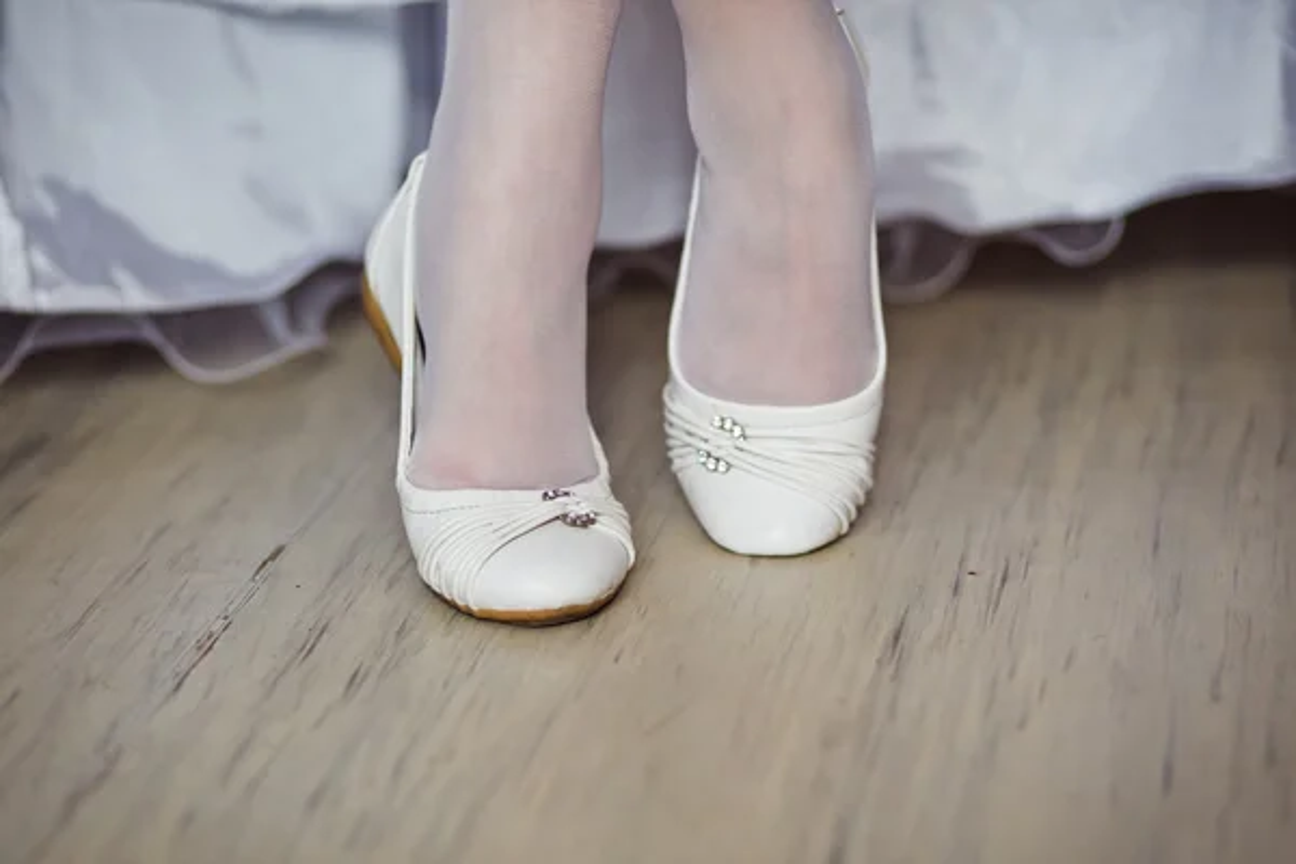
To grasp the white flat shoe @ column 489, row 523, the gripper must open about 8 centimeters.
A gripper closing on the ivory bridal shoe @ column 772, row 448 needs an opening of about 8 centimeters.
